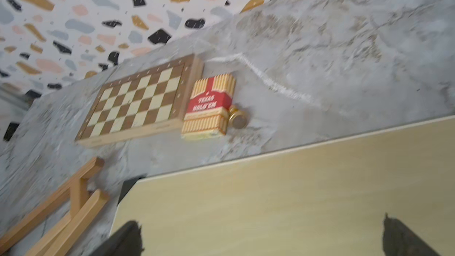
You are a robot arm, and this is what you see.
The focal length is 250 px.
Would you need to slide right to line up with the easel near 49,240? Yes or no?
no

Is the large pale board near 297,179 left or right of the gripper, and by how much? Round it. Reply in plain English.
4 cm to the right, more or less.

My hand camera: how far up or down to the easel near 49,240 from my aim? Round it. Reply in plain English.
Jog 26 cm down.

